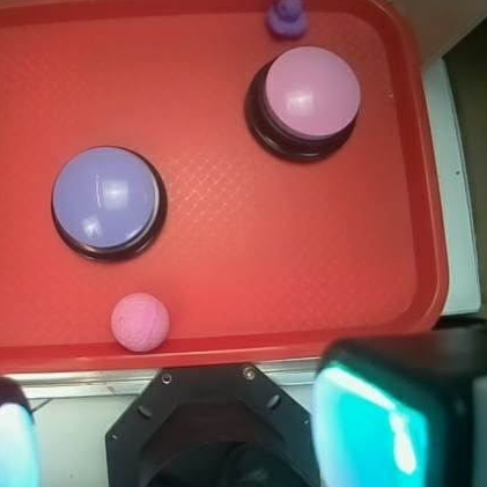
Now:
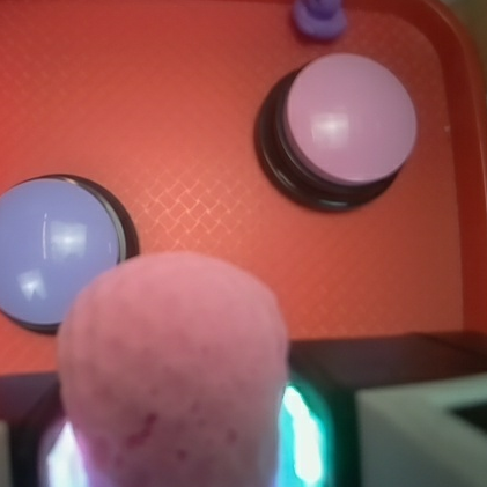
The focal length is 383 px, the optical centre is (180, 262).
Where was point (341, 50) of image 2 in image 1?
[305, 43]
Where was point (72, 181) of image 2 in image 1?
[118, 149]
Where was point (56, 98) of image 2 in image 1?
[97, 94]
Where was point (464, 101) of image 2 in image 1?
[403, 73]
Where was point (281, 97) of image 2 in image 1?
[261, 81]
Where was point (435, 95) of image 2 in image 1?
[381, 71]
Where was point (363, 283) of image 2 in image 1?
[333, 214]
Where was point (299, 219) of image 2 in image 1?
[282, 169]
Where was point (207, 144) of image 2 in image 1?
[211, 119]
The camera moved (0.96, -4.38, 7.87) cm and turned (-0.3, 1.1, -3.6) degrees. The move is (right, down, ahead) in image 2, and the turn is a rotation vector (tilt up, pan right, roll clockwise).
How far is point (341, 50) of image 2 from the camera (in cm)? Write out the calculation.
In image 1: (305, 43)
Lens distortion: too large to triangulate
Depth by eye ≈ 22.9 cm
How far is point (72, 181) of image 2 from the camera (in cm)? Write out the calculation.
In image 1: (118, 149)
Lens distortion: small
With the camera's turn undone = (118, 149) rotated by (0.3, -1.1, 3.6) degrees = (118, 143)
Disparity in x = 118 - 72 = 46 px
Pixels from centre = 118 - 180 = -62 px
Depth = (focal length · move right - pixels from centre · move ahead) / disparity = (383 · 0.96 - (-62) · 7.87) / 46 = (367.68 - (-487.94)) / 46 = 855.62 / 46 = 18.6 cm
